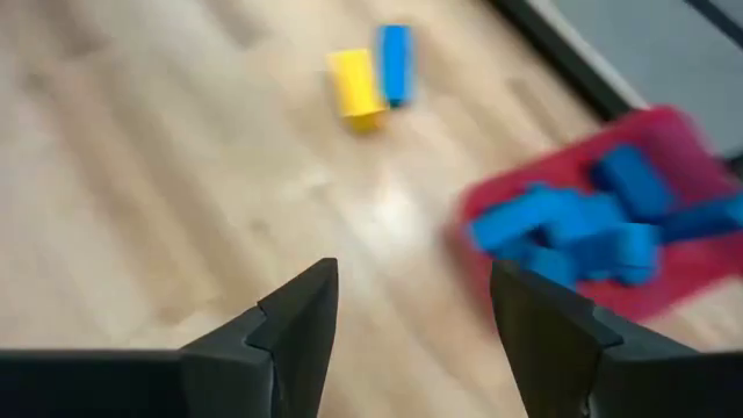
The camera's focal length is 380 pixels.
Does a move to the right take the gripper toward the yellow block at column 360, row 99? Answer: No
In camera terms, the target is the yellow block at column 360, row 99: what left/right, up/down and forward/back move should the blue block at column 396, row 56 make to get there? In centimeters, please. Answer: Left 3.1 cm, then down 4.6 cm, then back 2.6 cm
